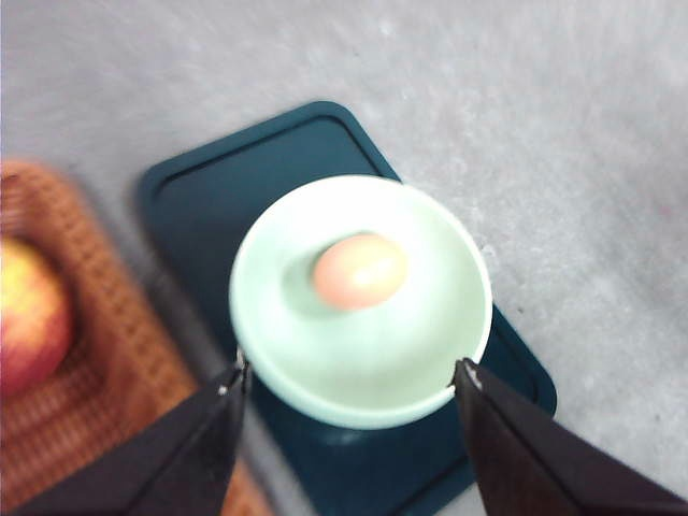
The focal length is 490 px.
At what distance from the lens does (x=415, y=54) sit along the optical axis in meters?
0.412

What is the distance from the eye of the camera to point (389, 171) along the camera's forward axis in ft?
1.165

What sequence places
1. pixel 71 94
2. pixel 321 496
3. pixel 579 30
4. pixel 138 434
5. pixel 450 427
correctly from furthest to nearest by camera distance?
pixel 579 30 > pixel 71 94 > pixel 450 427 > pixel 321 496 > pixel 138 434

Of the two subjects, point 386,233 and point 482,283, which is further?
point 386,233

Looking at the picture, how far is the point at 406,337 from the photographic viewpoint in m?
0.300

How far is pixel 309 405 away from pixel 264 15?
12.67 inches

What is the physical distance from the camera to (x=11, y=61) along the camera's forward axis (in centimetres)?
34.7

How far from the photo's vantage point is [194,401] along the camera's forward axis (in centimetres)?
10.3

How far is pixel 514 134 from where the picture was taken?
1.298 ft

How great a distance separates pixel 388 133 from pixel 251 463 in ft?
0.815

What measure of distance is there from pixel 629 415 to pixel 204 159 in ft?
1.077

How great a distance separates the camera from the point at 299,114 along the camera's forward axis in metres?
0.360

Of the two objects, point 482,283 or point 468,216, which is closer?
point 482,283

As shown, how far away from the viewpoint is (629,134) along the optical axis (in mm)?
417

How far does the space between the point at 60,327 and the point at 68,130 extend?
16.1 centimetres

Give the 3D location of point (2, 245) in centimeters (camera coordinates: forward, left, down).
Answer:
(22.5, 16.3, -0.5)

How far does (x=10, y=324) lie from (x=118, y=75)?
218 millimetres

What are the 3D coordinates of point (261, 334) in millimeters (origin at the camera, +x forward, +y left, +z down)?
(251, 49, 40)

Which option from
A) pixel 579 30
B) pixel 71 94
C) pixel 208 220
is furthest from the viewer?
pixel 579 30

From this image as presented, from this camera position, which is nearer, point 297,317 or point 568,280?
point 297,317

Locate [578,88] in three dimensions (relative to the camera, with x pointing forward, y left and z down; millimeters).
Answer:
(428, -192, -147)

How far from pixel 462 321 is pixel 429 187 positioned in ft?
0.409

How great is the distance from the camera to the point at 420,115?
388mm
